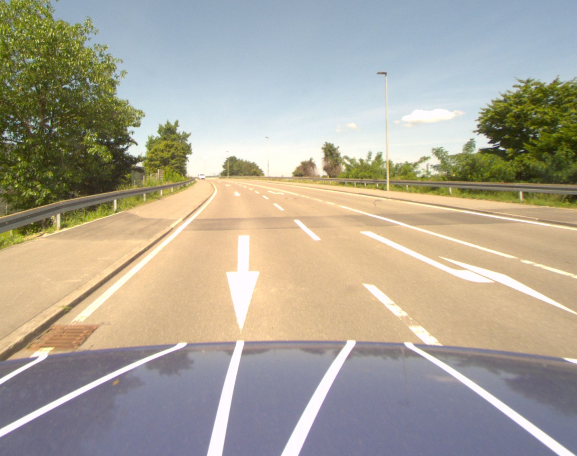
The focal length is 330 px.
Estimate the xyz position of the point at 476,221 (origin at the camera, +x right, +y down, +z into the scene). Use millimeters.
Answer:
(5692, -309, 11252)

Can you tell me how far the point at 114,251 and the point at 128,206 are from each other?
7.69 m

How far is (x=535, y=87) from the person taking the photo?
14916 millimetres

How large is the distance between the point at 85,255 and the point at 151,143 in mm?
51173

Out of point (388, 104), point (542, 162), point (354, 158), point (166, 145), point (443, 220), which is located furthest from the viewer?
point (166, 145)

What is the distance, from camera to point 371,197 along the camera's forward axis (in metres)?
20.2

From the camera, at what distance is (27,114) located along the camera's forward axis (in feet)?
41.4

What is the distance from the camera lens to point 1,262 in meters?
5.27

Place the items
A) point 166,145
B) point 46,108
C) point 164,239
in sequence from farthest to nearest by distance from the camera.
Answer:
point 166,145 → point 46,108 → point 164,239

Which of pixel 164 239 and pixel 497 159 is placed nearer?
pixel 164 239

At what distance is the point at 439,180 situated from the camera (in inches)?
771

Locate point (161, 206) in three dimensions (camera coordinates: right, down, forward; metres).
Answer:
(-6.10, -0.99, 14.83)

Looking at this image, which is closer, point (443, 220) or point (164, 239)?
point (164, 239)

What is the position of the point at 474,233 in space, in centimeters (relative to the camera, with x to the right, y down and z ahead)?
(466, 4, 937)

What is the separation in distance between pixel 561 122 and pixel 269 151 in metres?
48.1

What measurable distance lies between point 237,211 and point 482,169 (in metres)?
12.2

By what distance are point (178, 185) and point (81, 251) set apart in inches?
804

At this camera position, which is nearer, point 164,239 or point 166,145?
point 164,239

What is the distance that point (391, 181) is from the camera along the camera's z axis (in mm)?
26474

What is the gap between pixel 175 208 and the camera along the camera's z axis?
14038 mm

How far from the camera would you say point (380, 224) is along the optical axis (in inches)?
417

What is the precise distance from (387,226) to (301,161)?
148ft

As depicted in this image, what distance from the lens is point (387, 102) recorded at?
73.4 ft
